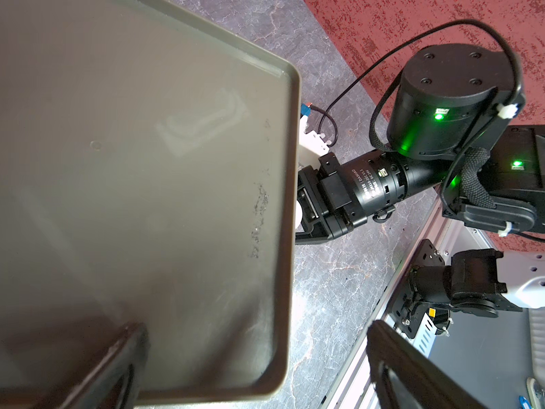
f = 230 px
[request] depth of the point at [448, 283]
[reply] Around 41.8 centimetres
[request] depth of the point at [124, 375]
[reply] Around 7.7 centimetres
[request] depth of the point at [203, 71]
[reply] Around 14.3 centimetres
[request] depth of the point at [459, 159]
[reply] Around 19.9 centimetres
[request] depth of the point at [270, 355]
[reply] Around 11.9 centimetres
[request] depth of the point at [416, 109]
[reply] Around 17.5 centimetres
